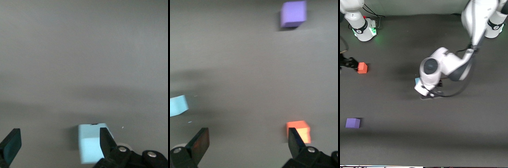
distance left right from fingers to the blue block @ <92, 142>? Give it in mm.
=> 57 millimetres to the right, approximately.
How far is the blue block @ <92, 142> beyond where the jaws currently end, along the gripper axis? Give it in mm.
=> Around 101 millimetres forward.
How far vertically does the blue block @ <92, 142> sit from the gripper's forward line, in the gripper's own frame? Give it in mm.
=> Approximately 61 millimetres down.
